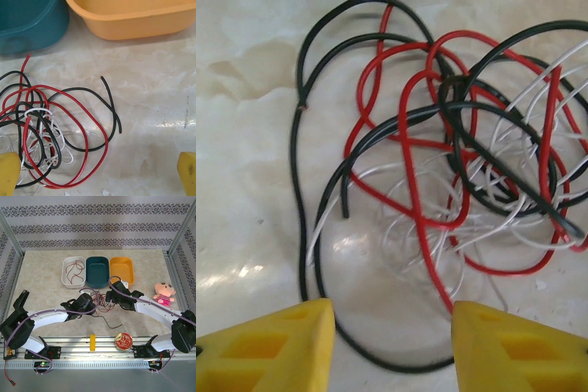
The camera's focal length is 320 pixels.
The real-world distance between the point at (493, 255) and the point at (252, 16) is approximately 16.7 cm.
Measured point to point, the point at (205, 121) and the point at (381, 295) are 10.9 cm apart.
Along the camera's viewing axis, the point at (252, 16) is 15.1 cm out.
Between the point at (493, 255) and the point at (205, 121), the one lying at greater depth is the point at (493, 255).
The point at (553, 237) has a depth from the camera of 17.7 cm.
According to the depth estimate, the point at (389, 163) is 15.8 cm from the camera.
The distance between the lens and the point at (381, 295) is 14.7 cm.
